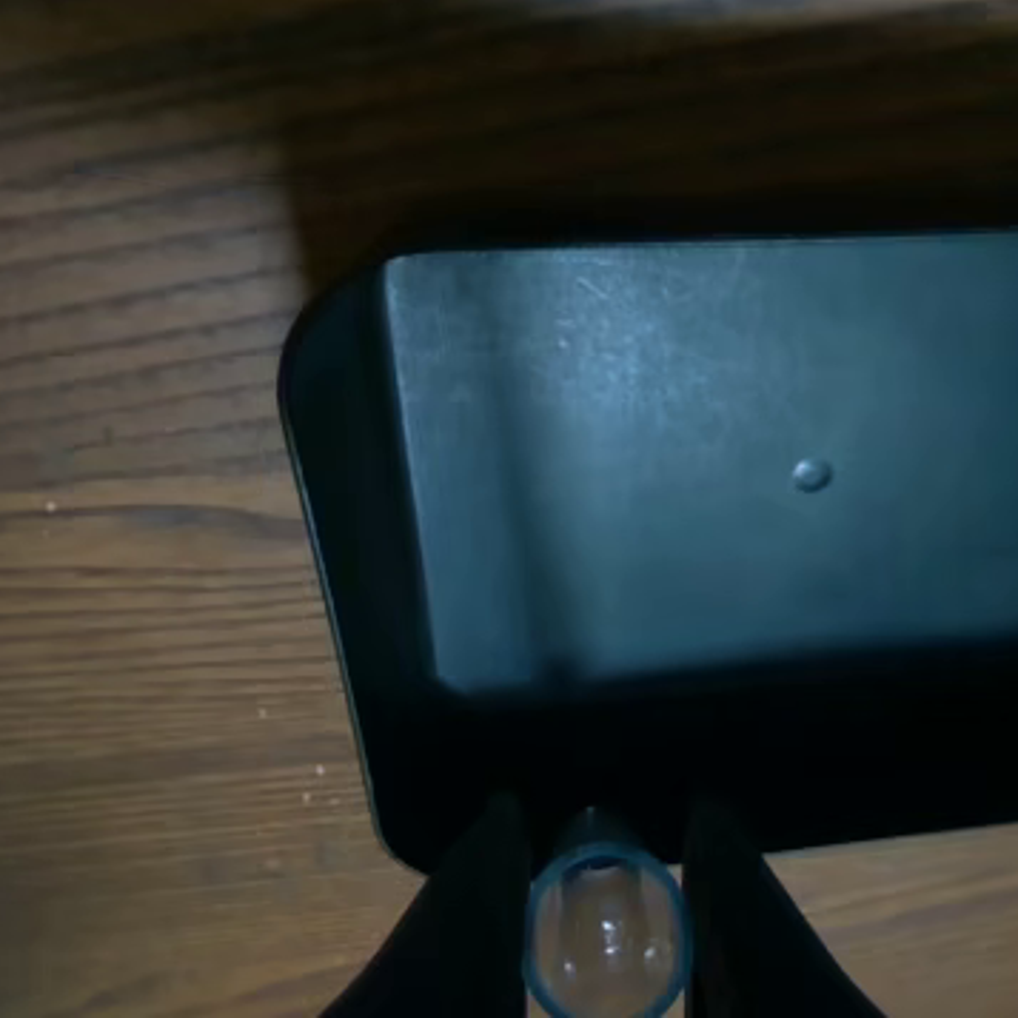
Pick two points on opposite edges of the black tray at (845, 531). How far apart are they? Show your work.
Actual span ~ 11.8 cm
Edge pixels: (892, 233), (928, 828)
Span in the image = sqrt((928 - 892)**2 + (828 - 233)**2) = 596 px
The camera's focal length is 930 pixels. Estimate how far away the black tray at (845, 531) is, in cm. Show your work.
Depth = focal length * actual span / span in the image = 930 * 11.8 / 596 = 18.4 cm
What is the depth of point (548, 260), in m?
0.156
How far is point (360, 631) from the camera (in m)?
0.148
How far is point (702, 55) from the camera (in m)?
0.144
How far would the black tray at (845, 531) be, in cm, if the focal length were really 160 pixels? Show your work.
Depth = focal length * actual span / span in the image = 160 * 11.8 / 596 = 3.2 cm
